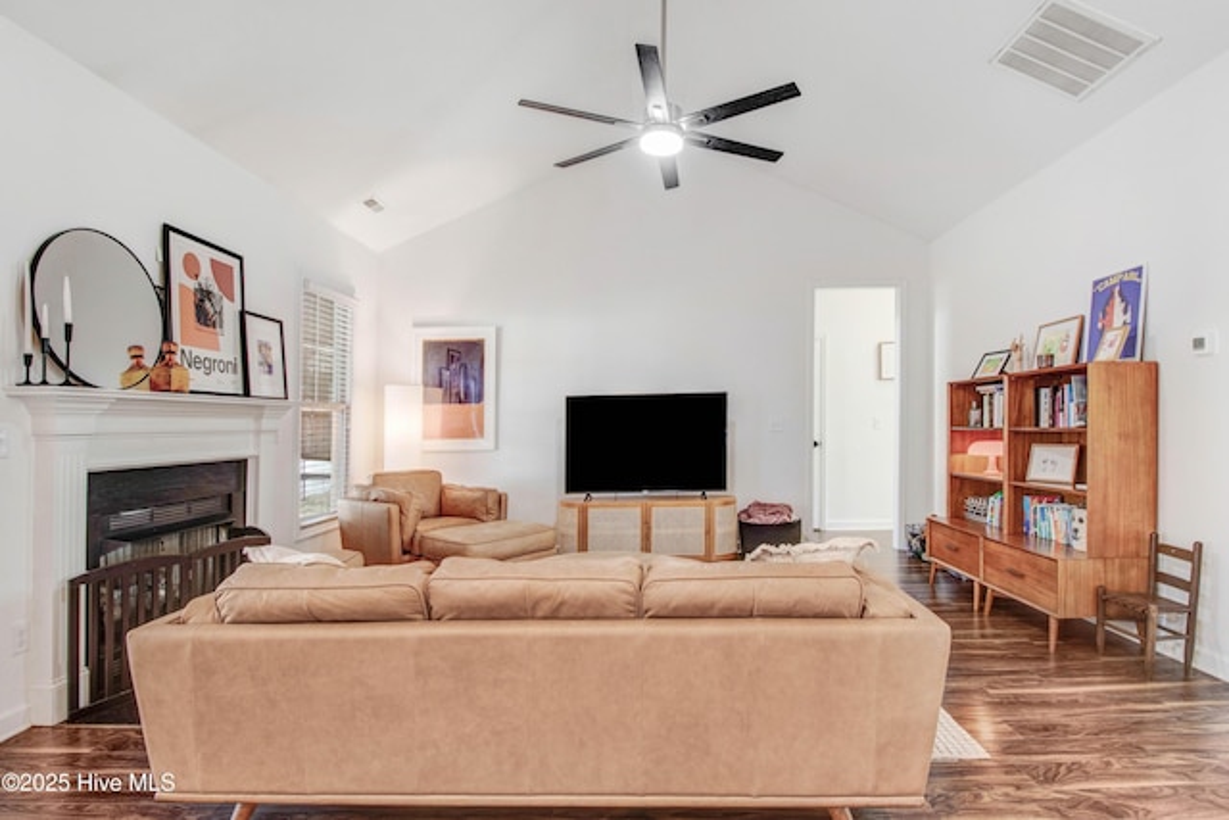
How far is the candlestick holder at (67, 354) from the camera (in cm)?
267.2
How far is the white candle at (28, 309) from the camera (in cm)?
255.3
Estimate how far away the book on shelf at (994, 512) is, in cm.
418.4
